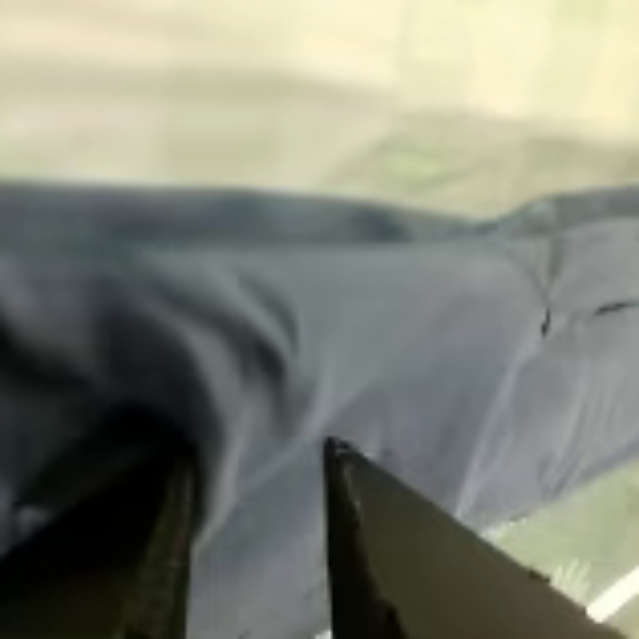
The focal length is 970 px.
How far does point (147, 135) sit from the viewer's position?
0.203 m

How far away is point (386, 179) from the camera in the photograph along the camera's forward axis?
0.899 feet

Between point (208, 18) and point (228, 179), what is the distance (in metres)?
0.038

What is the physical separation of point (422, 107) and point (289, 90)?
0.057 metres

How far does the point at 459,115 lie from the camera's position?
291 mm

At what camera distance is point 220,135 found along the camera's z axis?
22.0 centimetres

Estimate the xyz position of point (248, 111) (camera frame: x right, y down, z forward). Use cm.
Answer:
(-1.6, -4.8, 22.4)

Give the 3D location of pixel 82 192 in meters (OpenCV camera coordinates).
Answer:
(-0.048, -0.026, 0.196)

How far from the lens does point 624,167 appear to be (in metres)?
0.393

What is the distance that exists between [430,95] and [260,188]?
6.8 cm

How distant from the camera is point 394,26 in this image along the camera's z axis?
0.831 ft

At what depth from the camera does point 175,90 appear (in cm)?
20.5

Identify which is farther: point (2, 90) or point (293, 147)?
point (293, 147)

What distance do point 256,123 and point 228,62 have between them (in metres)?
0.018

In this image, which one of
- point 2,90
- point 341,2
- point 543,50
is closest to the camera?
point 2,90

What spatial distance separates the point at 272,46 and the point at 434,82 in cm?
6.8

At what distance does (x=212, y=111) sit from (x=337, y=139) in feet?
0.151

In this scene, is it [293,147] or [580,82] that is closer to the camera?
[293,147]

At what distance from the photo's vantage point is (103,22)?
18.6 cm

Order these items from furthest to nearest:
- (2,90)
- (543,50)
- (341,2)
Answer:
1. (543,50)
2. (341,2)
3. (2,90)

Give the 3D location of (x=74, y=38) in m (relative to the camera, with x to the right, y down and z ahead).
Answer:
(-0.046, -0.054, 0.183)

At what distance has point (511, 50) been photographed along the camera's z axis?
0.300m
